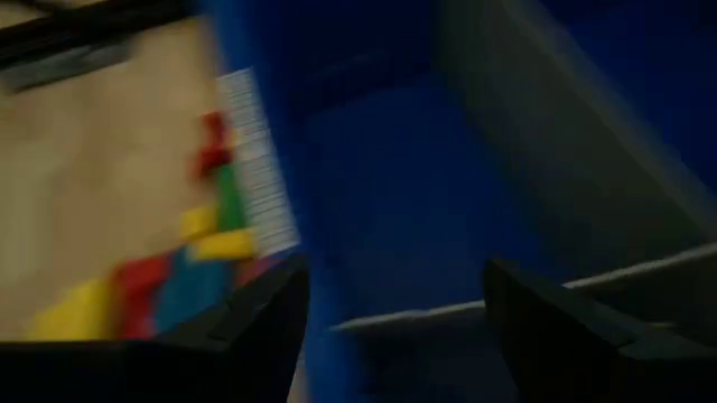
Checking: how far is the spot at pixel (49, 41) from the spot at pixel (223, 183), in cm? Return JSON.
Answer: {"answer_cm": 40.7}
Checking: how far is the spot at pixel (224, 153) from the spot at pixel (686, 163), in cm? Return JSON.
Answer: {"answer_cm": 52.7}
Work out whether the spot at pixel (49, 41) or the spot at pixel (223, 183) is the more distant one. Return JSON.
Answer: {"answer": "spot at pixel (49, 41)"}
